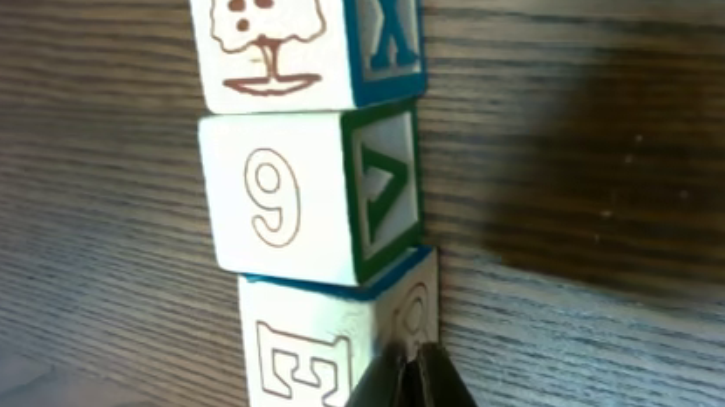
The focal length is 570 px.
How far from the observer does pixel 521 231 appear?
11.0 cm

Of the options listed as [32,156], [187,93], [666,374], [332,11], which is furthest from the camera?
[32,156]

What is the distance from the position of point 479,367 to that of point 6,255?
0.544 ft

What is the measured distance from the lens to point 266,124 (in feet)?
0.311

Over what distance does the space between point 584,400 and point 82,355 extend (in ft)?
0.519

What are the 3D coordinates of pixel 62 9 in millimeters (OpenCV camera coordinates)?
(-82, -53, 158)

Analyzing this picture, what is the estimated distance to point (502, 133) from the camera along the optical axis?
107 mm

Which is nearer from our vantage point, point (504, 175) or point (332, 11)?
point (332, 11)

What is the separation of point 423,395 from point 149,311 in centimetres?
12.0

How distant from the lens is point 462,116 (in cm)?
11.0

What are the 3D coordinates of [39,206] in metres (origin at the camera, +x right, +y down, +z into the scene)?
(-0.100, 0.001, 0.186)

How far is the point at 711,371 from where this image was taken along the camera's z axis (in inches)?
3.93

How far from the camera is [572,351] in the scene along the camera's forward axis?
4.42 inches

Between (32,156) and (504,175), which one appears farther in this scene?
(32,156)

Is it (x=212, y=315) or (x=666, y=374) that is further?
(x=212, y=315)

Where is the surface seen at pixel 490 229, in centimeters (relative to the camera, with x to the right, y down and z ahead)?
(2.6, 0.5, 11.4)

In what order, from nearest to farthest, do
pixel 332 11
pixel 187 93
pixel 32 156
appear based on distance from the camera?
pixel 332 11 → pixel 187 93 → pixel 32 156

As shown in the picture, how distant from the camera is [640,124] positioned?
0.095m

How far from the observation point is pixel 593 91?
0.097 metres

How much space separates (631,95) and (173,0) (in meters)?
0.107

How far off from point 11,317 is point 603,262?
20.0 cm

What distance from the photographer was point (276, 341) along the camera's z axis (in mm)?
108

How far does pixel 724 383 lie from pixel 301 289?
7.8 centimetres
